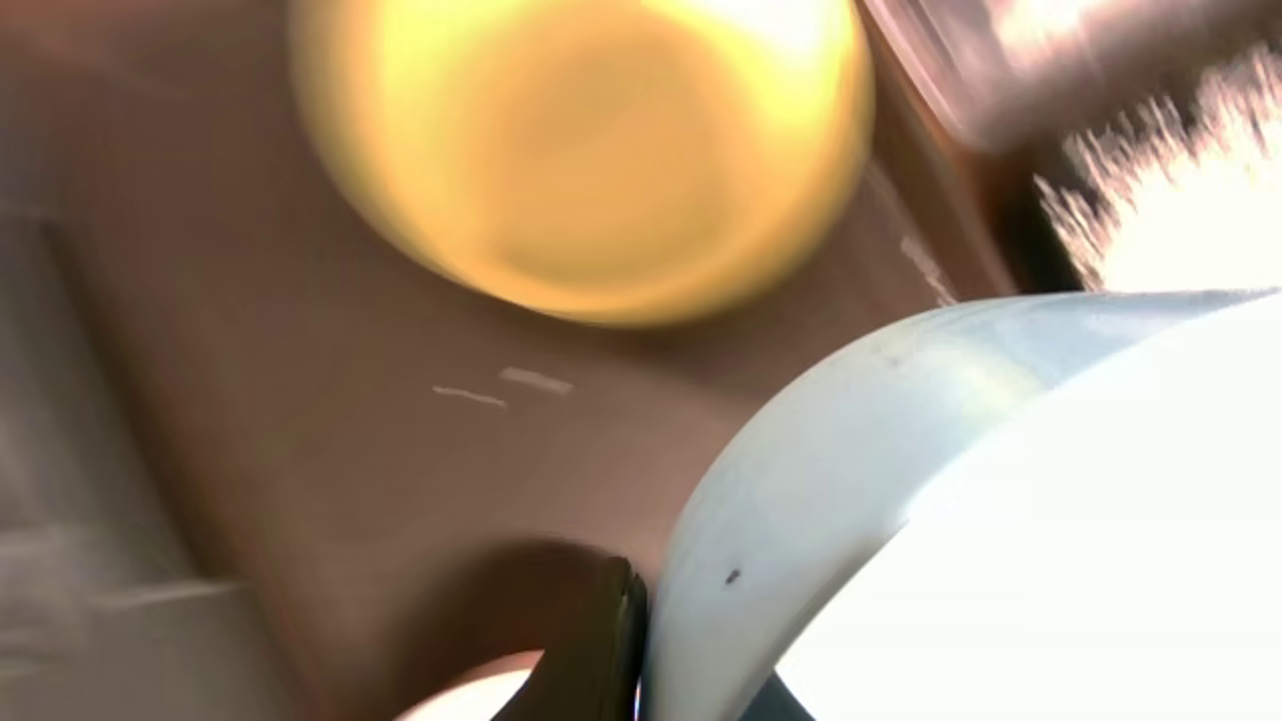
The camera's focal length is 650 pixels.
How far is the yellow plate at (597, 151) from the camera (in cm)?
23.6
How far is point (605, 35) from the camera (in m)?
0.234
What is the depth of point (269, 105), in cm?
23.0
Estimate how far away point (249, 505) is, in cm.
22.7
